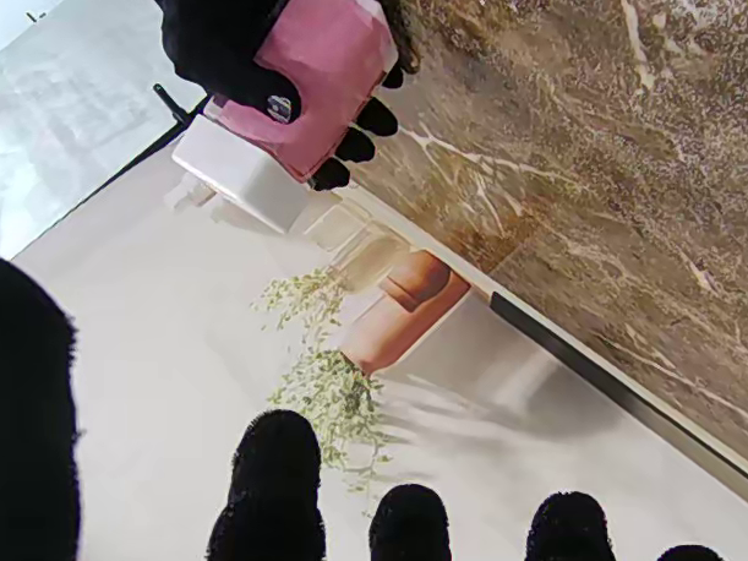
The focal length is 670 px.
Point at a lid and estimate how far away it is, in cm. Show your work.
Position in the image: (240, 179)
Endpoints: (184, 134), (301, 213)
Apparent size = sqrt((301 - 184)^2 + (213 - 134)^2) = 141 px
Actual size ≈ 7.9 cm
Depth = focal length * actual size / apparent size = 670 * 7.9 / 141 = 37.5 cm
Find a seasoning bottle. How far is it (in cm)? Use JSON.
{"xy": [314, 72], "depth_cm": 37.3}
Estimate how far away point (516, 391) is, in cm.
67.4
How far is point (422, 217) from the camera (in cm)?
62.4
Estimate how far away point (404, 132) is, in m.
0.507
